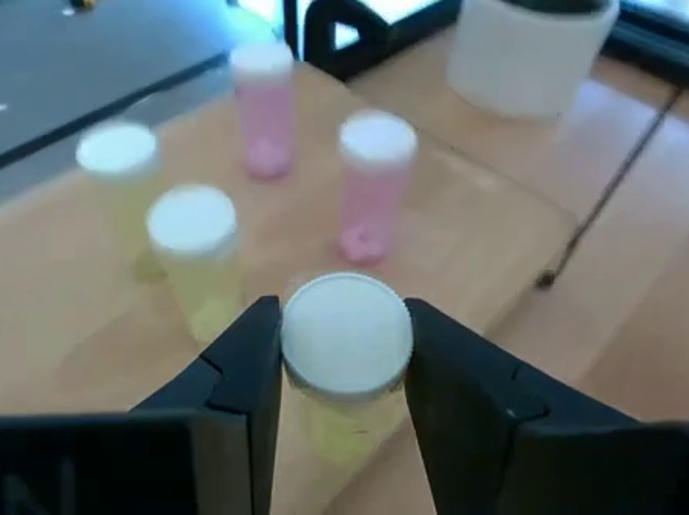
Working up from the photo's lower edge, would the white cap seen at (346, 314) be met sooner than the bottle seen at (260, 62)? yes
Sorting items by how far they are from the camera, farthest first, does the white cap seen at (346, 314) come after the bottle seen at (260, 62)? yes
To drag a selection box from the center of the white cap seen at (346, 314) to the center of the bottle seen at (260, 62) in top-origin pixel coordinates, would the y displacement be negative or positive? negative
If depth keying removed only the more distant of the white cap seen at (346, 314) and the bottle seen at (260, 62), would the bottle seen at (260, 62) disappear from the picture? yes
